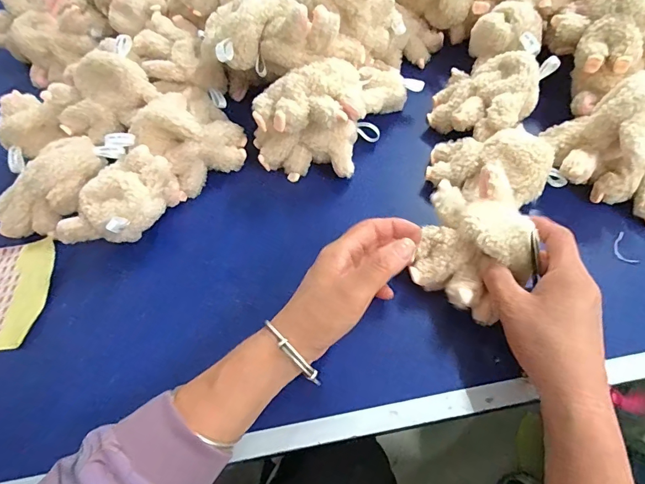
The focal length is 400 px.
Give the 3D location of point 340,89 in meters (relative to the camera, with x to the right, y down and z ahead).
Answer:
(0.019, -0.158, 0.419)

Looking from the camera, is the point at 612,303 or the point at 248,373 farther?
the point at 612,303

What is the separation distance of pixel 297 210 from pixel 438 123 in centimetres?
19.7

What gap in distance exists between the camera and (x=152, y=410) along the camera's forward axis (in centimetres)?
29.8

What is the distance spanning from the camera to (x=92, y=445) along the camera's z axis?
0.943 feet

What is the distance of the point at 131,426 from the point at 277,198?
0.880 feet

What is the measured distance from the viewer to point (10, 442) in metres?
0.35

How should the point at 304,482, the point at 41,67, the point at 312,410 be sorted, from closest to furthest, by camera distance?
the point at 312,410
the point at 304,482
the point at 41,67

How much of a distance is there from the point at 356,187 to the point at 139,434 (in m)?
0.31

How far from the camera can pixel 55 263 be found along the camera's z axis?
17.21 inches

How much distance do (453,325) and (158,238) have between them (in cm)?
31.9

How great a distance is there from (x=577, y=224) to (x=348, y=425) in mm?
304

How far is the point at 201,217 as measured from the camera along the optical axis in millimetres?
461

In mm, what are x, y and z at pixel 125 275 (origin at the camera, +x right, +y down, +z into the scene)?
(-204, 35, 430)

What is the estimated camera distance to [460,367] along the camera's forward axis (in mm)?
344

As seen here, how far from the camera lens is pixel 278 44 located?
0.44 metres

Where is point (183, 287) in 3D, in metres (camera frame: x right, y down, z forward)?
(-0.141, 0.046, 0.419)

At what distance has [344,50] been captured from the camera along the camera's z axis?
0.45 meters

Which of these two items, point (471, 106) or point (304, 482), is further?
point (471, 106)

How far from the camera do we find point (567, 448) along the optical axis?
0.852 feet

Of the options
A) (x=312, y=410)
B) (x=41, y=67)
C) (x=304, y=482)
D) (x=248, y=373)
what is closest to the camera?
(x=248, y=373)

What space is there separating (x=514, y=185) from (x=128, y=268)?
40.4 centimetres

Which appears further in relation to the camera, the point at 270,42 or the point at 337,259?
the point at 270,42
